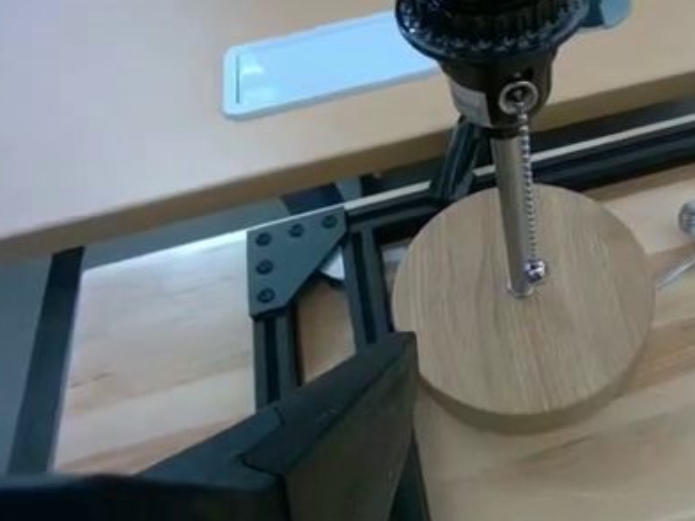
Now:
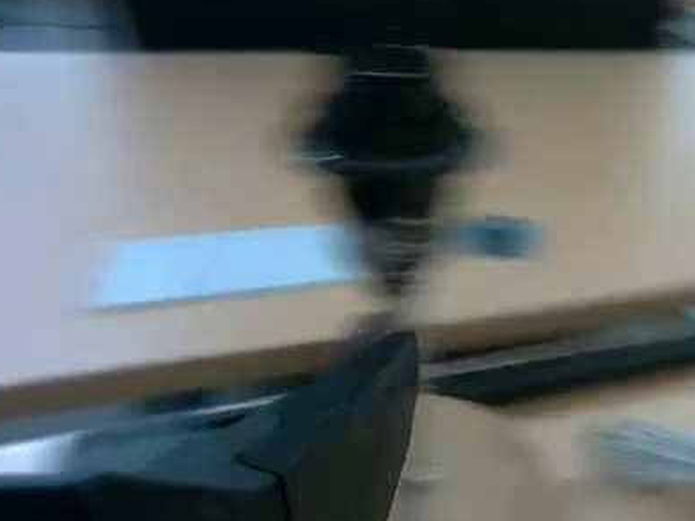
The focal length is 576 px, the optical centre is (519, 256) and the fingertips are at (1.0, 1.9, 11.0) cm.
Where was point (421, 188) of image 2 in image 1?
[515, 63]
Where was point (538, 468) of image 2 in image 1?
[635, 246]
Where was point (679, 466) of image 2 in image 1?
out of view
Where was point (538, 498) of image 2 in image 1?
[635, 274]
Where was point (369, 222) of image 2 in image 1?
[465, 89]
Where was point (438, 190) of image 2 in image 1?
[530, 61]
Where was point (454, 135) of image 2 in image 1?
[554, 8]
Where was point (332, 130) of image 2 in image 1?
[427, 15]
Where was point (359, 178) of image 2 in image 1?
[458, 62]
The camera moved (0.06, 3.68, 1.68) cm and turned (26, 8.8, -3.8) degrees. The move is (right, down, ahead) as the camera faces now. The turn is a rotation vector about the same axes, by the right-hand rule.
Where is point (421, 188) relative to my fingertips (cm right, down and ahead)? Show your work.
Same point in image 1: (515, 63)
Lens distortion: small
Without the rotation = (515, 63) rotated by (-26, -8.8, 3.8) degrees = (430, 328)
Disparity in y = 328 - 188 = 140 px
Pixels from centre = 328 - 256 = 72 px
Depth = (focal length · move down - pixels from centre · move ahead) / disparity = (576 · 3.68 - 72 · 1.68) / 140 = (2119.68 - 120.96) / 140 = 1998.72 / 140 = 14.3 cm
Right of the camera = (x - centre x) · depth / focal length = (421 - 519) · 14.3 / 576 = -2.4 cm
Down from the camera = (y - centre y) · depth / focal length = (188 - 256) · 14.3 / 576 = -1.7 cm
From the fingertips = (right, down, depth) - fingertips = (-2.4, -1.7, 14.3) - (1.0, 1.9, 11.0) = (-3.4, -3.6, 3.3) cm
Between the fingers? no
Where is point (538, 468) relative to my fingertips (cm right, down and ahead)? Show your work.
Same point in image 1: (635, 246)
Lens distortion: small
Without the rotation = (635, 246) rotated by (-26, -8.8, 3.8) degrees = (542, 528)
Disparity in y = 528 - 468 = 60 px
Pixels from centre = 528 - 256 = 272 px
Depth = (focal length · move down - pixels from centre · move ahead) / disparity = (576 · 3.68 - 272 · 1.68) / 60 = (2119.68 - 456.96) / 60 = 1662.72 / 60 = 27.7 cm
Right of the camera = (x - centre x) · depth / focal length = (538 - 519) · 27.7 / 576 = 0.9 cm
Down from the camera = (y - centre y) · depth / focal length = (468 - 256) · 27.7 / 576 = 10.2 cm
From the fingertips = (right, down, depth) - fingertips = (0.9, 10.2, 27.7) - (1.0, 1.9, 11.0) = (-0.1, 8.3, 16.7) cm
Between the fingers? no
